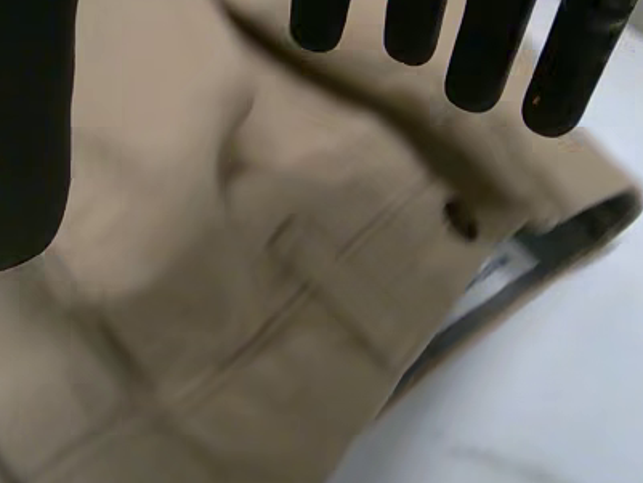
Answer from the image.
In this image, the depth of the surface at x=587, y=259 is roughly two hundred eighty-three millimetres.
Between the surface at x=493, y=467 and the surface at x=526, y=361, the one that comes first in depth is the surface at x=493, y=467.
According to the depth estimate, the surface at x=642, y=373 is two hundred forty-seven millimetres from the camera.
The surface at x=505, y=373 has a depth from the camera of two hundred twenty-three millimetres.
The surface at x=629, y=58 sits five hundred twenty-six millimetres from the camera.
